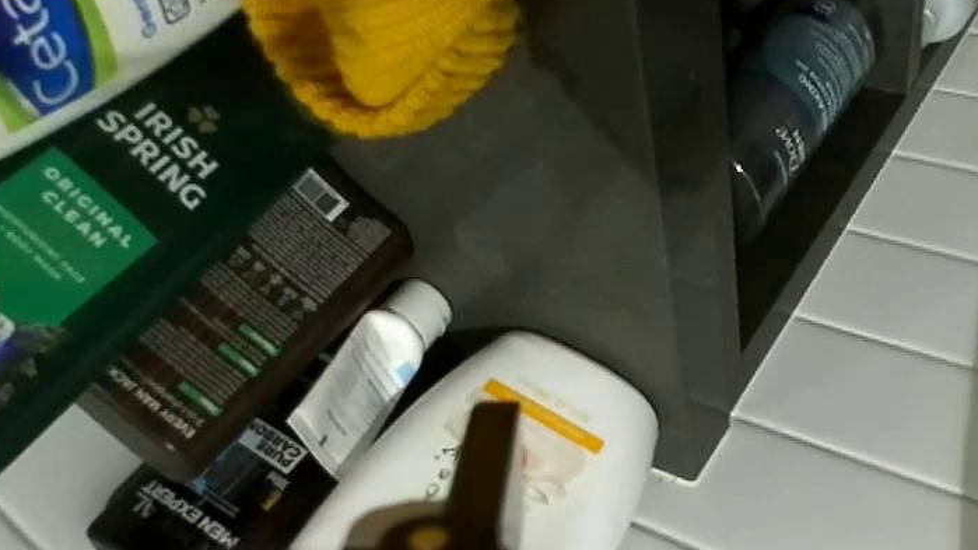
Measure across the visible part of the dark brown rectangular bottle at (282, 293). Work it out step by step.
Actual span ≈ 14.0 cm
Opposite edges: (129, 447), (373, 202)
Apparent span = √((373 - 129)² + (447 - 202)²) = 346 px
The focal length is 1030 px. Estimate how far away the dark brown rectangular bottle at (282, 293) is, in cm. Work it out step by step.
Distance = focal length · actual span / apparent span = 1030 · 14.0 / 346 = 41.7 cm
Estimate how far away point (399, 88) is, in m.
0.311
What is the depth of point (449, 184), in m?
0.424
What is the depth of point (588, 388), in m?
0.449
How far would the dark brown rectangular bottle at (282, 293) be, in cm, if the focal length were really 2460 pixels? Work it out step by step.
Distance = focal length · actual span / apparent span = 2460 · 14.0 / 346 = 99.5 cm
